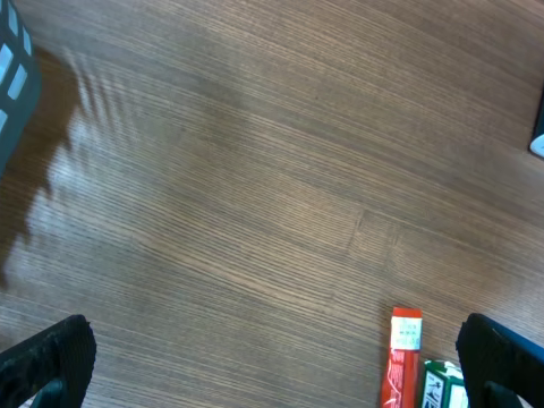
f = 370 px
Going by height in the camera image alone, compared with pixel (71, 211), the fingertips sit lower.
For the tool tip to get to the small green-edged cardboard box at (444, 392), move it 12 cm to the right, 17 cm down and 11 cm forward.
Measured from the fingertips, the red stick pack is 25 cm away.
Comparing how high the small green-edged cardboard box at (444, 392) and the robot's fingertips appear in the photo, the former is lower.
